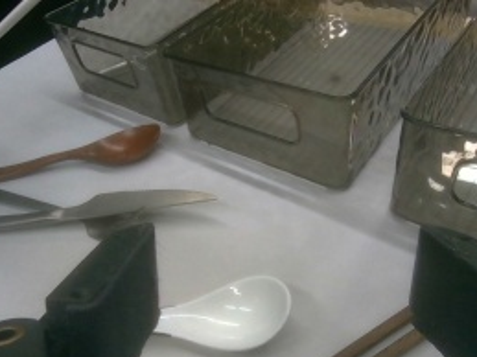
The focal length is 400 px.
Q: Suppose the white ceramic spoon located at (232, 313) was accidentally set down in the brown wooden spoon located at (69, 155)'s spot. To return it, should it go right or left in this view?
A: Right
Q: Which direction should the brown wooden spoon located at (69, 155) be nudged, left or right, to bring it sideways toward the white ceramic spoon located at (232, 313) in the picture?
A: Right
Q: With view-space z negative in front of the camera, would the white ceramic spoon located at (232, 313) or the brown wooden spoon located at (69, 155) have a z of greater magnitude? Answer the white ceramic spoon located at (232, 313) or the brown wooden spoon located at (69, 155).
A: The brown wooden spoon
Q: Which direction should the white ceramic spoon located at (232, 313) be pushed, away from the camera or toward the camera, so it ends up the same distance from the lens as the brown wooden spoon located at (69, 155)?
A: Away from the camera
